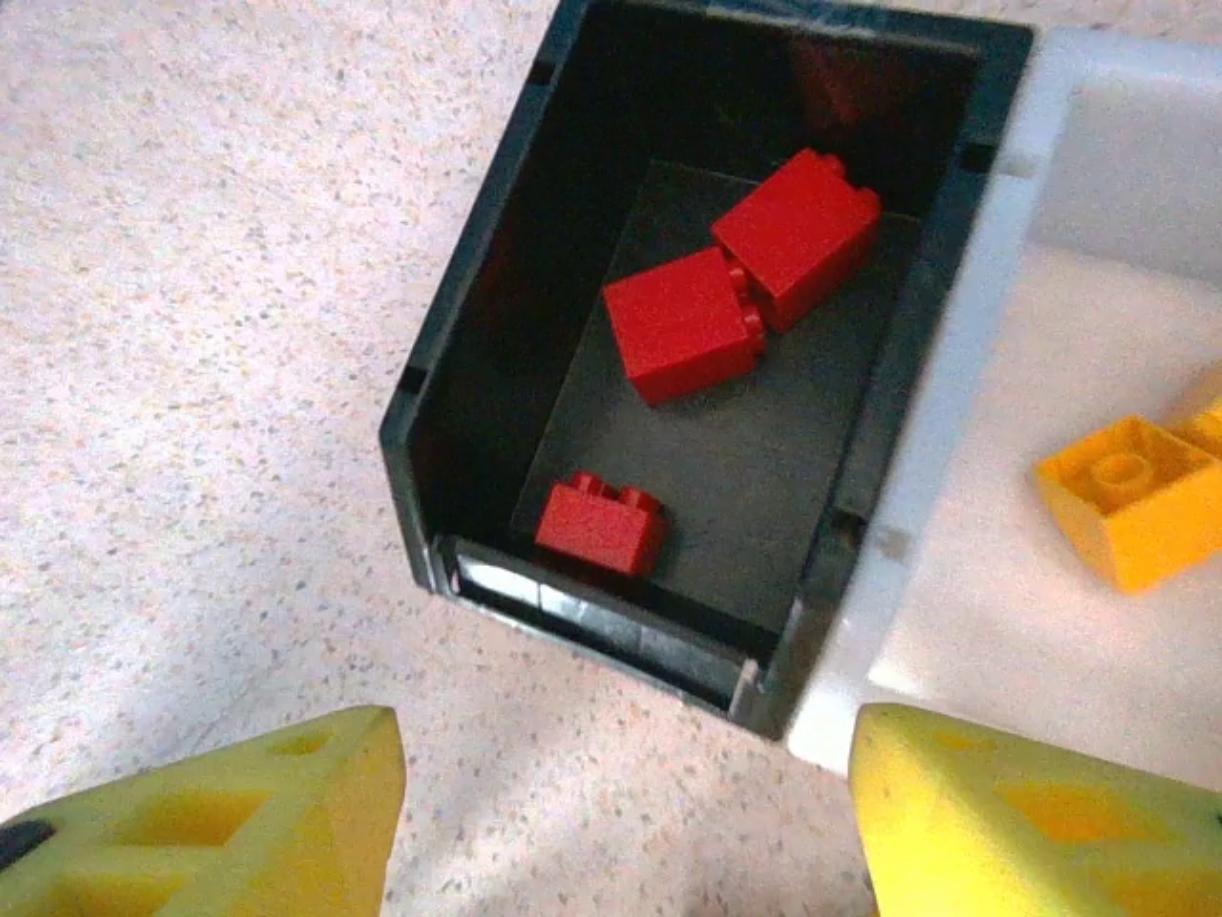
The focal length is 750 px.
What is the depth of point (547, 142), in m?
0.203
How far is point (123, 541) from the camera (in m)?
0.303
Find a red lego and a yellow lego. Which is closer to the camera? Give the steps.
Red lego: at (795, 239), depth: about 21.9 cm
Yellow lego: at (1131, 491), depth: about 19.3 cm
Depths: 19.3 < 21.9
Closer: yellow lego
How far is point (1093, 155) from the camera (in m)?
0.185
